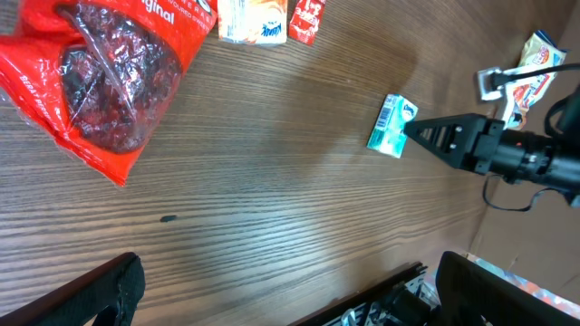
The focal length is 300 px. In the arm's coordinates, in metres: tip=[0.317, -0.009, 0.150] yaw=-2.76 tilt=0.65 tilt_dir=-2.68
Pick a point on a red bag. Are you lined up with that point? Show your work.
Red bag: at (97, 54)
Going straight down, the gripper lands at: (153, 137)
Error right in the picture ≈ -0.029 m
Error up in the picture ≈ 0.061 m
Picture right, in the arm's axes = (cos(yaw), sin(yaw)) = (cos(-2.76), sin(-2.76)) = (-0.928, -0.372)
Picture up, in the arm's axes = (-sin(yaw), cos(yaw)) = (0.372, -0.928)
Move = error right × picture right + error up × picture up = -0.029 × (-0.928, -0.372) + 0.061 × (0.372, -0.928) = (0.050, -0.046) m
Target = tip + move = (0.317, -0.009) + (0.050, -0.046) = (0.367, -0.055) m
Distance to move = √(0.050² + (-0.046)²) = 0.068 m
Lined up (within 0.02 m)? 0.068 ≥ 0.02, so no
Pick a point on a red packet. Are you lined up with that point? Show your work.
Red packet: at (306, 18)
Going straight down, the gripper lands at: (153, 137)
Error right in the picture ≈ 0.141 m
Error up in the picture ≈ 0.085 m
Picture right, in the arm's axes = (cos(yaw), sin(yaw)) = (cos(-2.76), sin(-2.76)) = (-0.928, -0.372)
Picture up, in the arm's axes = (-sin(yaw), cos(yaw)) = (0.372, -0.928)
Move = error right × picture right + error up × picture up = 0.141 × (-0.928, -0.372) + 0.085 × (0.372, -0.928) = (-0.099, -0.131) m
Target = tip + move = (0.317, -0.009) + (-0.099, -0.131) = (0.218, -0.140) m
Distance to move = √((-0.099)² + (-0.131)²) = 0.164 m
Lined up (within 0.02 m)? 0.164 ≥ 0.02, so no
